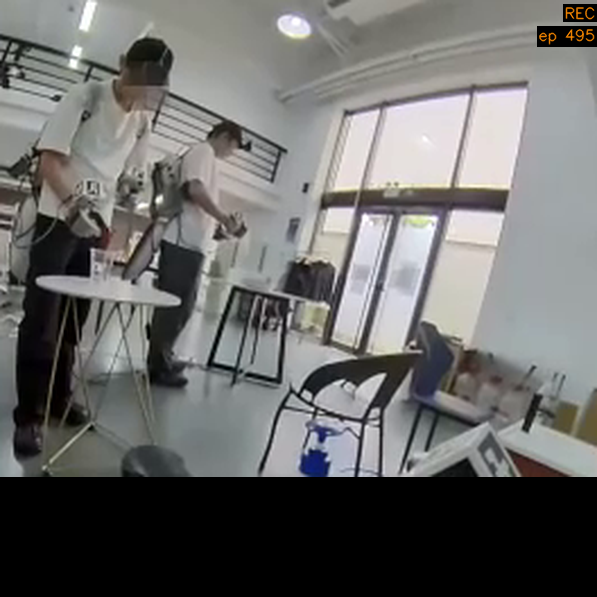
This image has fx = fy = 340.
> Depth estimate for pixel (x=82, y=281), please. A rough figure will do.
1.1 meters.
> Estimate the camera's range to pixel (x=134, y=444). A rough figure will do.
1.2 meters.
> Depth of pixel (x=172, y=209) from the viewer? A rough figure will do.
2.2 meters.
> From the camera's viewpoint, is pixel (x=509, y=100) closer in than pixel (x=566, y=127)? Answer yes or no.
No.
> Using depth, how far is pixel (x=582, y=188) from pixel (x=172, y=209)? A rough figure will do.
3.9 meters.
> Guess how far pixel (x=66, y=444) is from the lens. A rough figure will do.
1.0 meters.
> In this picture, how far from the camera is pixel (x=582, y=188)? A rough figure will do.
3.1 meters.
